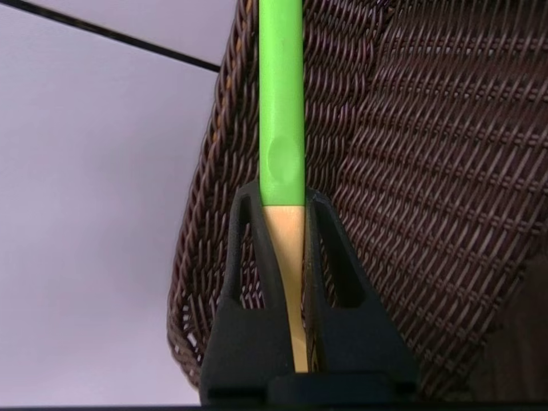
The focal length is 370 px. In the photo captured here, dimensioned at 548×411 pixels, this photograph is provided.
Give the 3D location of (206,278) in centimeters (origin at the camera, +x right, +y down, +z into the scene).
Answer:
(-4.5, 4.8, 24.0)

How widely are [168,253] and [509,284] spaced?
0.202 meters

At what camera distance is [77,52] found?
188mm

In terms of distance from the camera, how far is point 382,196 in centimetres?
23.6

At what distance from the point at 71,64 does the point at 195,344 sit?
17.9 cm

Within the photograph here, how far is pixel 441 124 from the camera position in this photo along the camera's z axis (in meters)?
0.211

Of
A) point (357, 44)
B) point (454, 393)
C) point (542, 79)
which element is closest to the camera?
point (542, 79)

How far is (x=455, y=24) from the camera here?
20.7 centimetres

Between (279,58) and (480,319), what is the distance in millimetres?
167

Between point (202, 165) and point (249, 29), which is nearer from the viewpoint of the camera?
point (249, 29)

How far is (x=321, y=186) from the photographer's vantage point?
253 mm

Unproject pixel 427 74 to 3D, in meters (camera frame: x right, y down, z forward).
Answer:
(0.089, -0.076, 0.217)

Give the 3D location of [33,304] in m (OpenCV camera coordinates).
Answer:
(-0.148, 0.061, 0.217)

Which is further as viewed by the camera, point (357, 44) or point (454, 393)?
point (357, 44)

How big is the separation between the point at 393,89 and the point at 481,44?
2.02 inches

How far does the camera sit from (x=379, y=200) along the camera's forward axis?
0.237 m

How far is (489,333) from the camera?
0.620 ft

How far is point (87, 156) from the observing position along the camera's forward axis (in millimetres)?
208

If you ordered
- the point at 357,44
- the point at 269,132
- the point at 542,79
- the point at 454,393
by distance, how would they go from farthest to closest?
the point at 357,44, the point at 454,393, the point at 542,79, the point at 269,132

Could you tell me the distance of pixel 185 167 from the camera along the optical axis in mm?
239

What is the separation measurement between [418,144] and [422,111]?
0.019 m

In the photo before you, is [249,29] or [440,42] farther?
[440,42]

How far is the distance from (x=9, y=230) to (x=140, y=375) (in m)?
0.157
